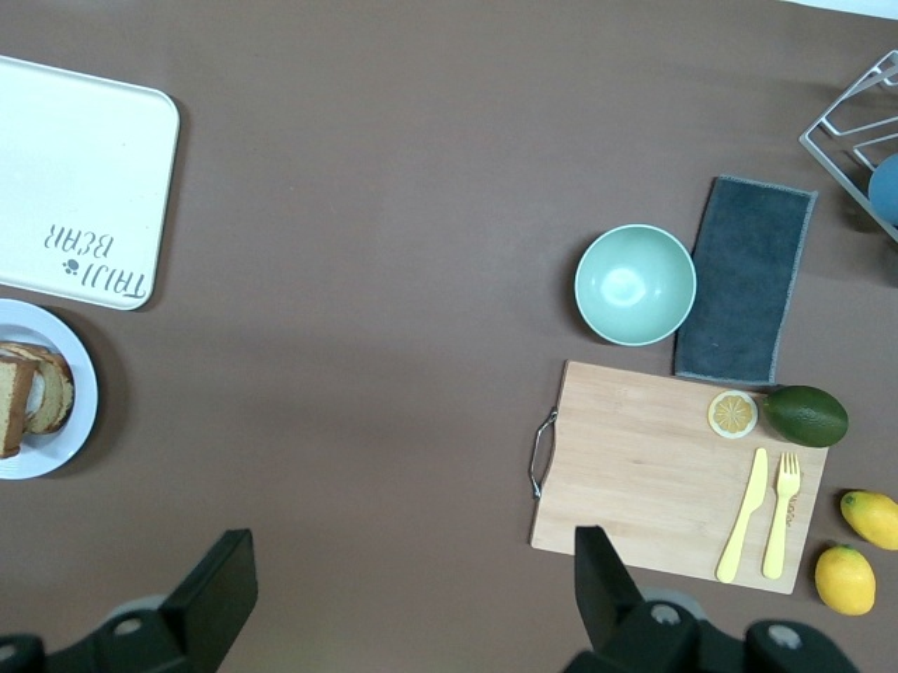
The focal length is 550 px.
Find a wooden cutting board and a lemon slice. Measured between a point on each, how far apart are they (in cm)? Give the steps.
Wooden cutting board: at (640, 468), depth ≈ 65.2 cm
Lemon slice: at (734, 410), depth ≈ 64.0 cm
Gap in the image plane ≈ 13.0 cm
Depth gap = 65.2 - 64.0 = 1.2 cm
Distance = √(gap in the image plane² + depth gap²) = √(13.0² + 1.2²) = 13.1 cm
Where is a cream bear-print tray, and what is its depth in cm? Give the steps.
Location: (89, 140)
Opposite edges: (57, 295), (92, 76)
Size in pixels = √((92 - 57)² + (295 - 76)²) = 222 px
Physical size ≈ 26.6 cm
Depth = focal length × physical size / size in pixels = 550 × 26.6 / 222 = 65.9 cm
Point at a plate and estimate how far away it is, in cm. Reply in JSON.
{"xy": [25, 323], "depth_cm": 64.2}
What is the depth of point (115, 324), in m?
0.67
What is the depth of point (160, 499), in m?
0.68
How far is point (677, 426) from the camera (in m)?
0.65
